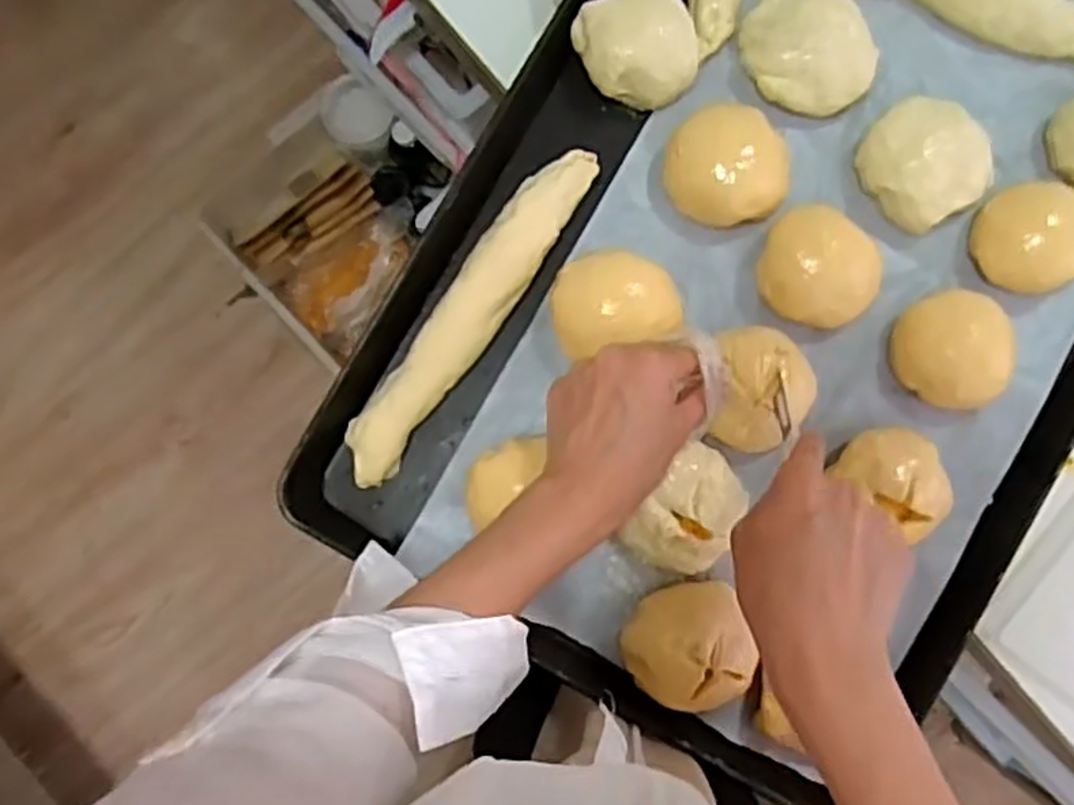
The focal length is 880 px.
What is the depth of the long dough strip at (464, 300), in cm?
52.6
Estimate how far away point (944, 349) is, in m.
0.52
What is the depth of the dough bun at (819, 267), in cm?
53.1
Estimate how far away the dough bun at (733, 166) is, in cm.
53.9
